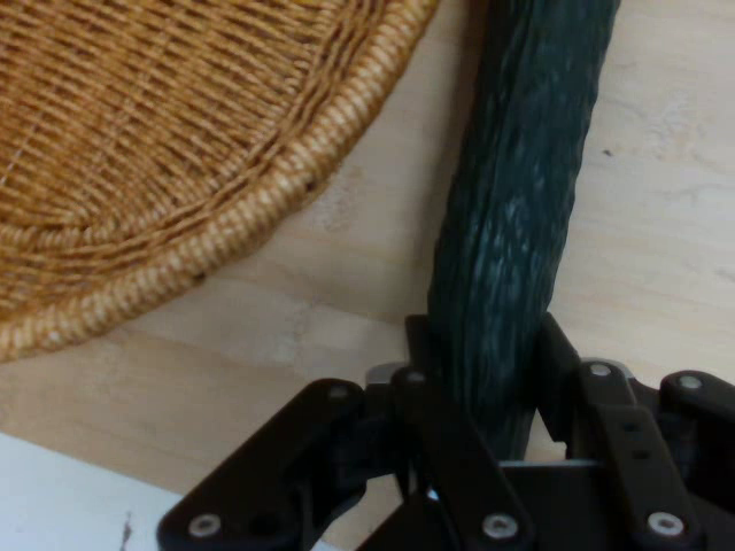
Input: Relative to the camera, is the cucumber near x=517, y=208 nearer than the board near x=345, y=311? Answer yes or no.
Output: Yes.
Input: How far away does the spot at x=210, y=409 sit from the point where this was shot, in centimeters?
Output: 22 centimeters.
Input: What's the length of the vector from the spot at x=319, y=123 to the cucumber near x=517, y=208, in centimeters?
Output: 6 centimeters.
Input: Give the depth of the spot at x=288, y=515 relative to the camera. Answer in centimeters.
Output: 10 centimeters.
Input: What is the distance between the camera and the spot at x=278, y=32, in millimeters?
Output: 237 millimeters.
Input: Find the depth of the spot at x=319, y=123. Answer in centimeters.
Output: 15 centimeters.
